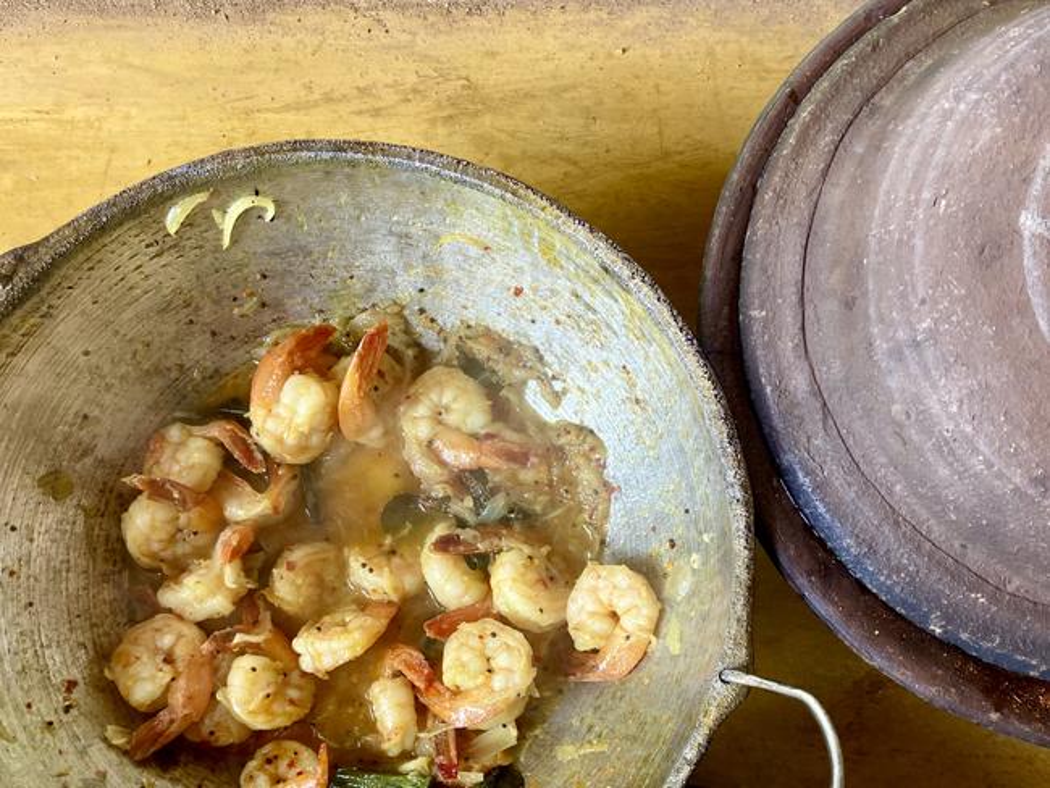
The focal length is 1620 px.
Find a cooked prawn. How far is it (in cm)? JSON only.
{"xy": [470, 672], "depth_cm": 58.9}
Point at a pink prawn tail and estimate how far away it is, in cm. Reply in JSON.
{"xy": [178, 708], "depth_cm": 60.1}
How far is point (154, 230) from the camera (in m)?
0.576
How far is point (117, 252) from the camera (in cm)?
57.5
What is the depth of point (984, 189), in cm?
47.6
